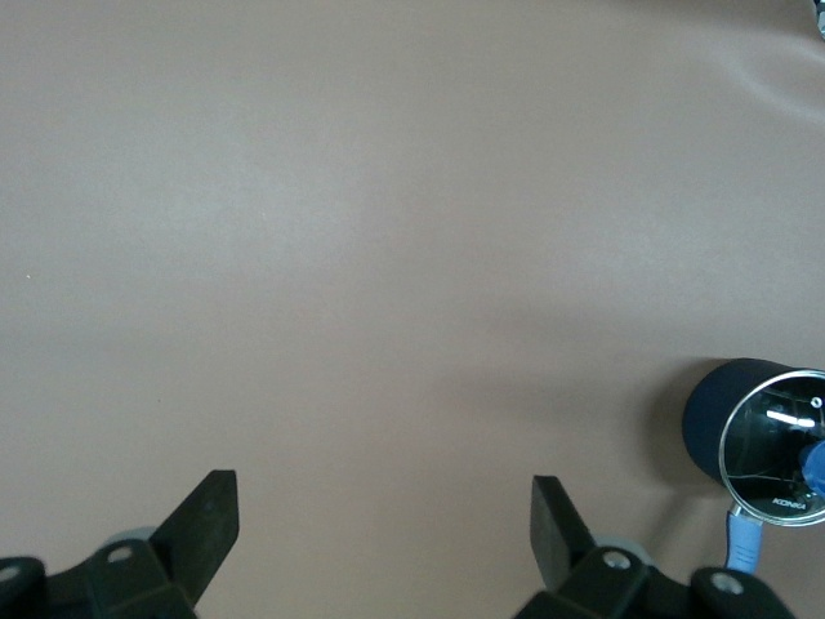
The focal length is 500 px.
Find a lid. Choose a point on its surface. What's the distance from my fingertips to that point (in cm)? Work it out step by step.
Where the fingertips would meet: at (385, 504), depth ≈ 16.4 cm
Lid: at (771, 454), depth ≈ 56.0 cm
Ahead = object depth − fingertip depth = 56.0 − 16.4 = 39.6 cm
Right of the fingertips ≈ 41.2 cm
Down from the fingertips ≈ 9.6 cm
Total distance = √(ahead² + right² + down²) = √(39.6² + 41.2² + 9.6²) = 57.9 cm
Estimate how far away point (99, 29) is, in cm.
55.8
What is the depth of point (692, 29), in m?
0.569
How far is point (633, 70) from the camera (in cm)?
57.2
